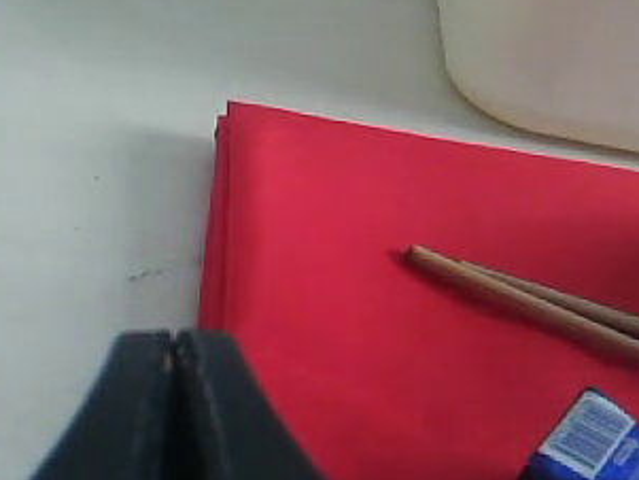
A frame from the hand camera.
**How much distance separates the camera from the spot at 94,472 (cm)? Reply in plain English.**
In camera coordinates, the spot at 94,472 has a depth of 8.5 cm.

**The spot at 487,404 is how far from the spot at 20,181 (cm)? Reply in plain English.**
Measured point to point, the spot at 20,181 and the spot at 487,404 are 19.5 cm apart.

**What's the camera depth reading for the spot at 330,360 (cm)? Reply in plain English.**
From the lens, the spot at 330,360 is about 36.1 cm away.

**Tell me how far into the scene the spot at 344,35 sits, measured from the camera. (in cm) Reply in plain English.**
The distance from the camera to the spot at 344,35 is 55.5 cm.

**What's the depth of the spot at 415,128 in this frame (cm)? Reply in plain English.**
Along the camera's viewing axis, the spot at 415,128 is 49.9 cm out.

**If you measured straight from the spot at 94,472 to the spot at 344,35 with a ruler, what would you get (cm)? Reply in plain English.**
As the crow flies, the spot at 94,472 to the spot at 344,35 is 48.8 cm.

**Is it the case that the spot at 487,404 is closer to the camera than the spot at 58,105?**
yes

